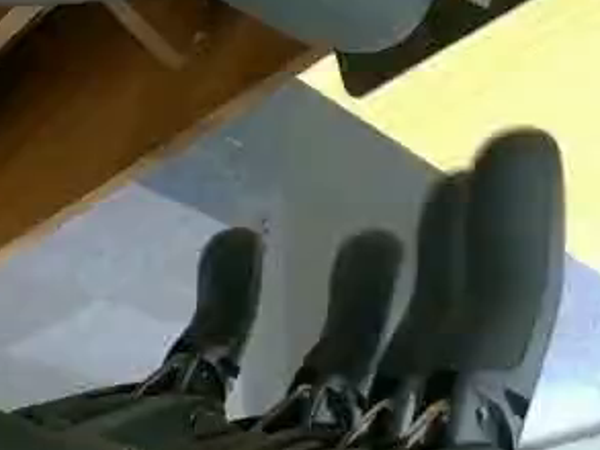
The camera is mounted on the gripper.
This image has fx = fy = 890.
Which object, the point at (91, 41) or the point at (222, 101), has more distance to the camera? point at (91, 41)
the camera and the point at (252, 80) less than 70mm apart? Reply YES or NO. NO
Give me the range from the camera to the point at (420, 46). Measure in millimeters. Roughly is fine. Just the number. 125
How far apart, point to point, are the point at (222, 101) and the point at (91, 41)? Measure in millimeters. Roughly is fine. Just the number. 57
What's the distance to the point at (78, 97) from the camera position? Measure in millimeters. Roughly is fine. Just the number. 192
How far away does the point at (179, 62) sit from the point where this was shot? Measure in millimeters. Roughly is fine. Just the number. 161
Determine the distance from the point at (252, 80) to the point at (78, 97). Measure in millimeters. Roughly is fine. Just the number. 58
